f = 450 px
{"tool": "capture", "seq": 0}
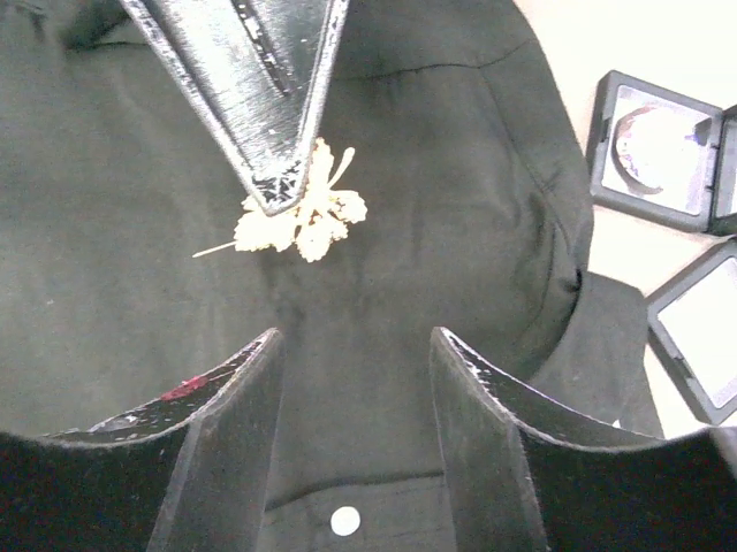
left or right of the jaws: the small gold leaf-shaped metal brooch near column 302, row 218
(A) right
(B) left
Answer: B
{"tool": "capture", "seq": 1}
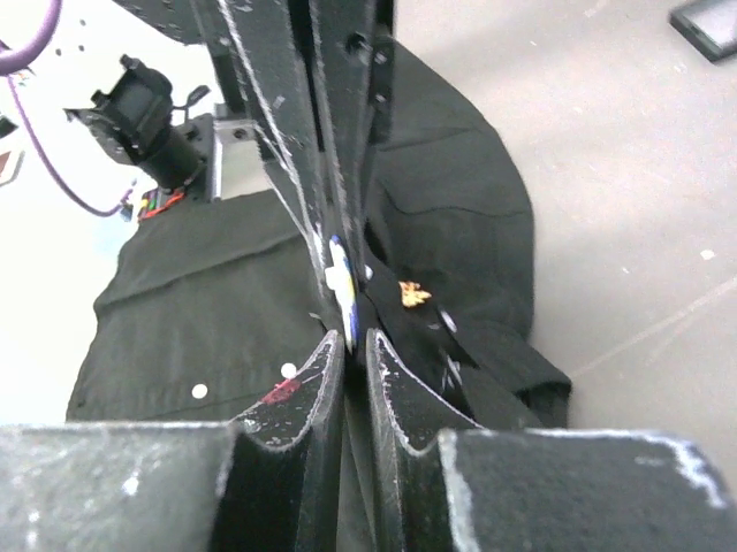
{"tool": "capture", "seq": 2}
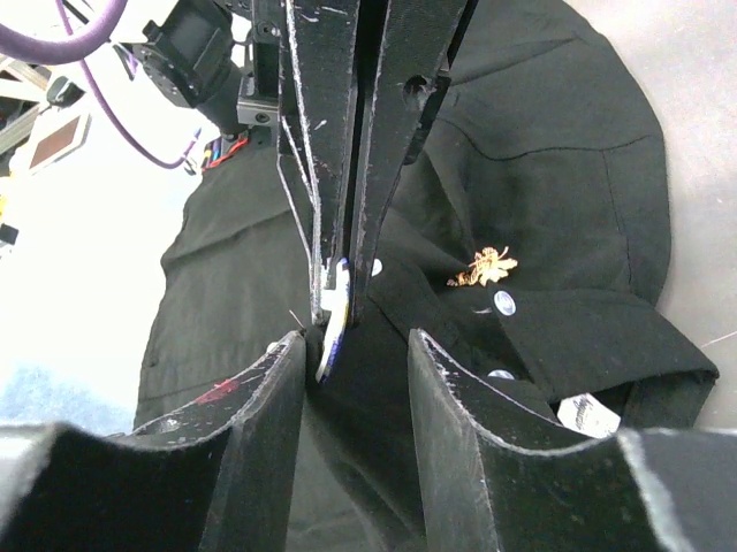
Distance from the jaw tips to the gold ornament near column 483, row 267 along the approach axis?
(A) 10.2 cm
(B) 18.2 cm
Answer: A
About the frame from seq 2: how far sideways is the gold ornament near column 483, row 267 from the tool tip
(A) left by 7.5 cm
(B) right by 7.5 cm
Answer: B
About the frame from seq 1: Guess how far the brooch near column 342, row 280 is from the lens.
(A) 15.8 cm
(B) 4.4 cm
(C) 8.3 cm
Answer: A
